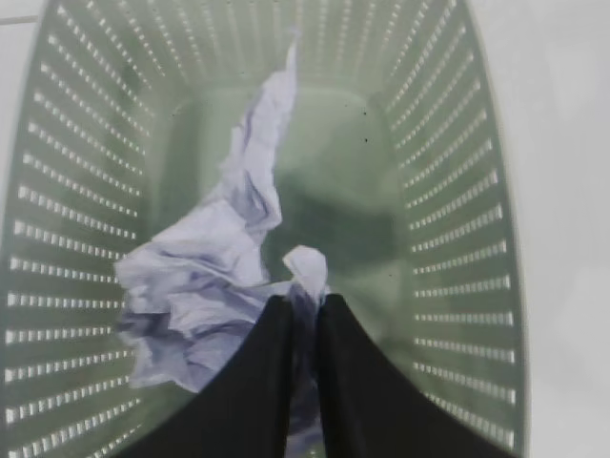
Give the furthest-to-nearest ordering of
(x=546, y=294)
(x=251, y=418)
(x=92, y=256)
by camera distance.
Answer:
(x=546, y=294), (x=92, y=256), (x=251, y=418)

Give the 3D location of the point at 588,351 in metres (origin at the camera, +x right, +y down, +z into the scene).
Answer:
(0.132, 0.065, 0.220)

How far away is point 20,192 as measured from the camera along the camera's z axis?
0.151 metres

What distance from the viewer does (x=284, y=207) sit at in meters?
0.232

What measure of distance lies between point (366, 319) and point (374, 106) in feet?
0.346

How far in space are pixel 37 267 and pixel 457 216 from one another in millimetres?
153

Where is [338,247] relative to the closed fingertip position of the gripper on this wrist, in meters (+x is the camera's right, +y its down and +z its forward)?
(0.017, -0.008, 0.107)

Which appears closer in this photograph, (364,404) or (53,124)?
(364,404)

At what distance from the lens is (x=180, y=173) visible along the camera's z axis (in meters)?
0.234

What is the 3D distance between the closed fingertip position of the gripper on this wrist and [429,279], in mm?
107

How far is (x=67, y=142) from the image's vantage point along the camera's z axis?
17.4cm

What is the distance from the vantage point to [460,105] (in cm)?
17.9

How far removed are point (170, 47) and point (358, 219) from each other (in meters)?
0.117

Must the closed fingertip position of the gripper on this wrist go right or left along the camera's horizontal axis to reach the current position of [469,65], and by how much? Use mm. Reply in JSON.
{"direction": "right", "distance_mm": 60}

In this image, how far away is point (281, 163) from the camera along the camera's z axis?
237 mm

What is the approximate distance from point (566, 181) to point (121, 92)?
0.218 m

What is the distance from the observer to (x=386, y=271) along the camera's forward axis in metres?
0.225

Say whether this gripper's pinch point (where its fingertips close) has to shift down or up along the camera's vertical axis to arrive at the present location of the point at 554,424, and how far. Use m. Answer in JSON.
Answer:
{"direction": "down", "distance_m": 0.071}

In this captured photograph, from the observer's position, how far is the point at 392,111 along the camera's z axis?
0.750 feet

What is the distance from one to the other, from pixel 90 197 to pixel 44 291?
0.143 feet

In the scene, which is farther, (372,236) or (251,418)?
(372,236)

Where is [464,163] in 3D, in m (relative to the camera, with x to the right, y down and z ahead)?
(0.060, -0.018, 0.179)

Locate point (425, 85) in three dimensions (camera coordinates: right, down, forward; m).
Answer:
(0.050, -0.053, 0.199)

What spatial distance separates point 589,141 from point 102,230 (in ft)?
0.788

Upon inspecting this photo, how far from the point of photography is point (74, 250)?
17.8cm

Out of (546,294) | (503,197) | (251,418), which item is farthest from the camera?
(546,294)

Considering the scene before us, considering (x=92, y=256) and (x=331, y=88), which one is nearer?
(x=92, y=256)
